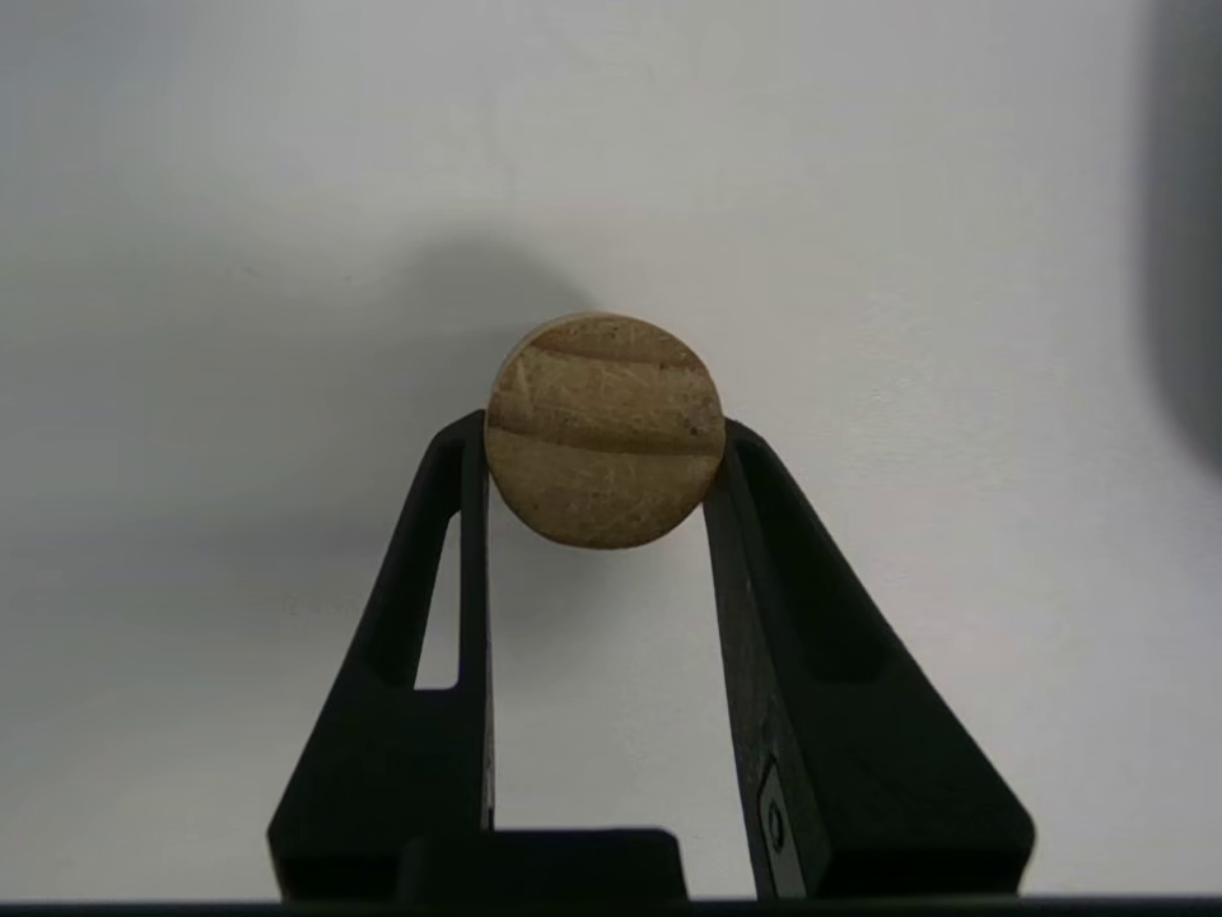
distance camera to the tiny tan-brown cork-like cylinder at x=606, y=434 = 11.1 centimeters
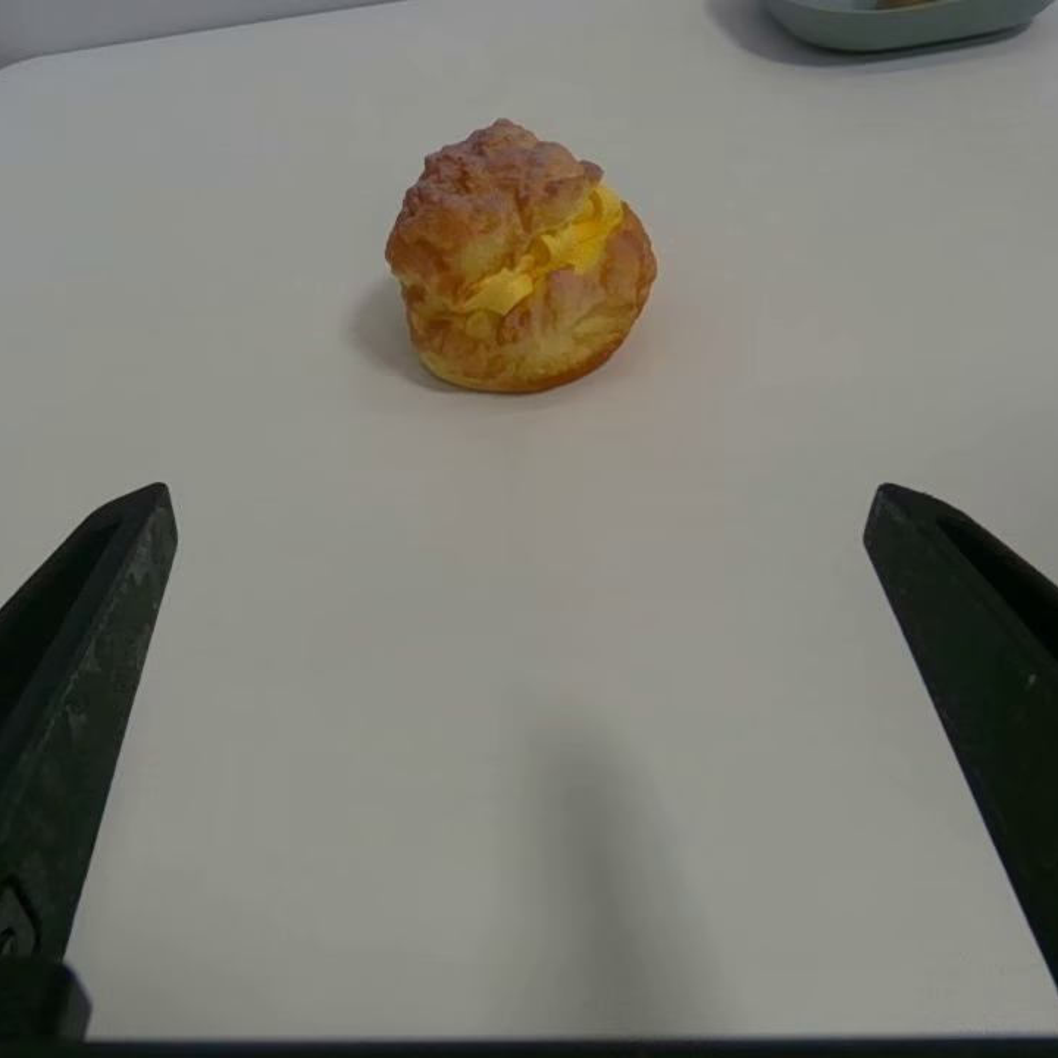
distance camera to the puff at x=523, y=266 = 25.7 centimeters
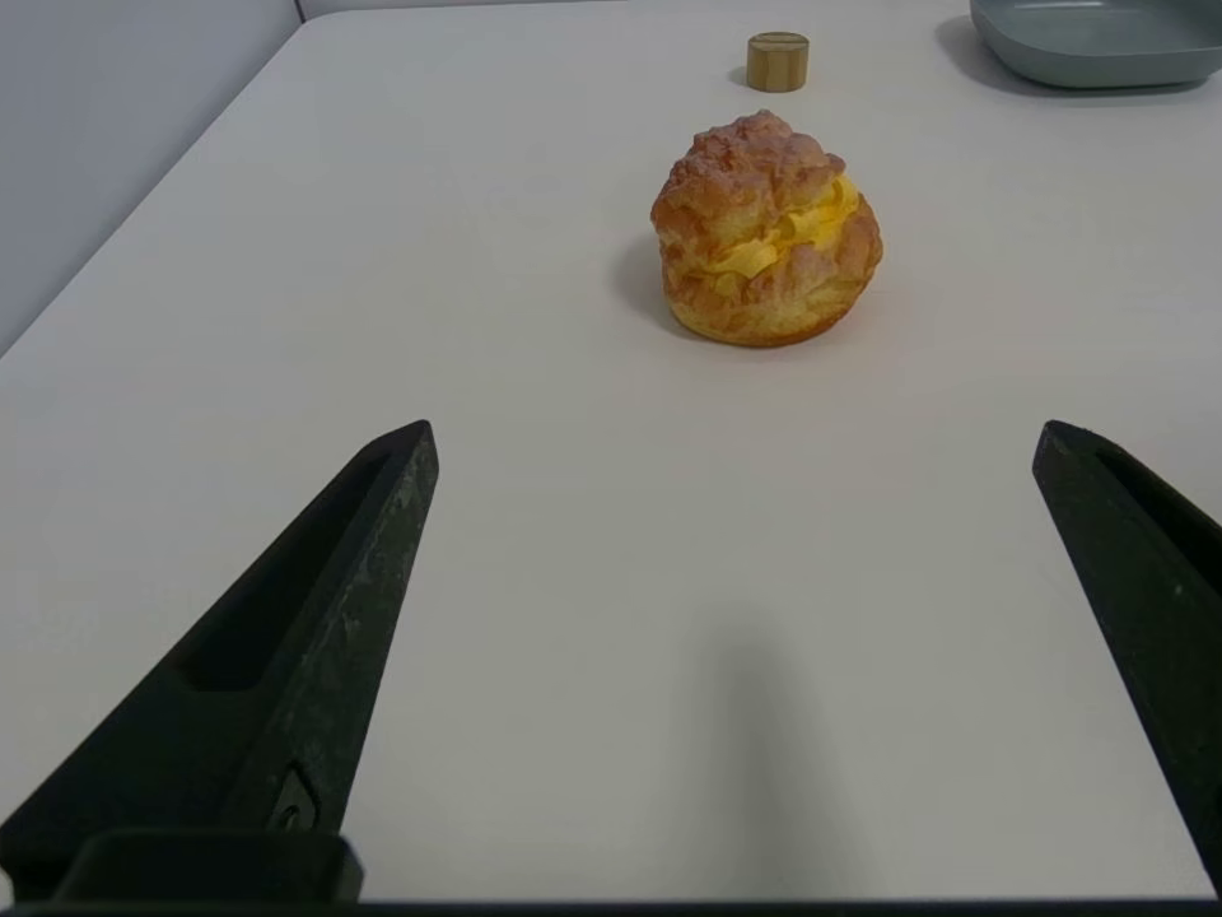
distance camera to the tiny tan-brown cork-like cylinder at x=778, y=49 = 41.4 centimeters
